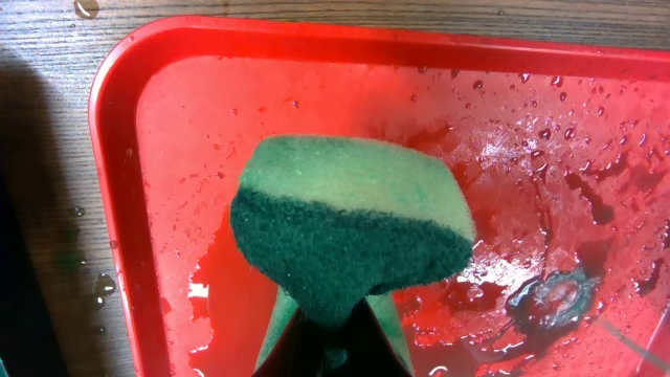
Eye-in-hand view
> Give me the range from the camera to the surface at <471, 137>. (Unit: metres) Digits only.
0.194
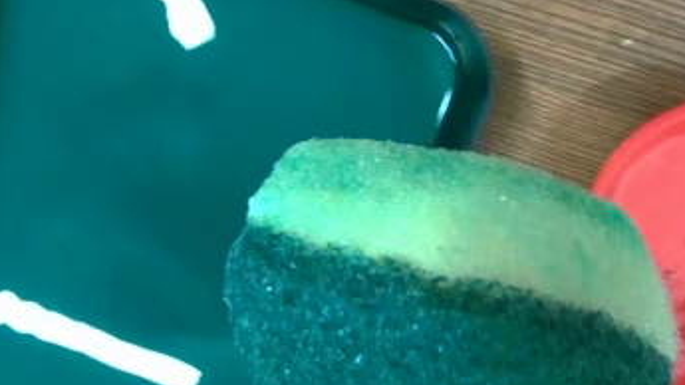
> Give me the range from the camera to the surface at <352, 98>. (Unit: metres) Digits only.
0.238
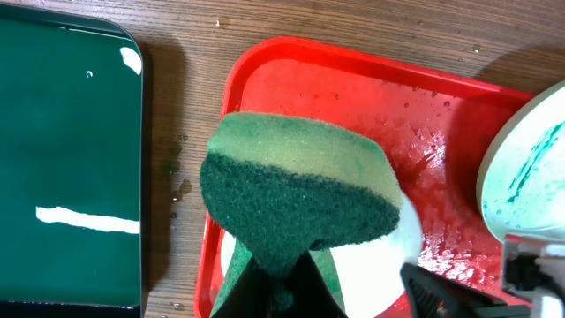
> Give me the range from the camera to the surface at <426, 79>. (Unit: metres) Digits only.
0.231
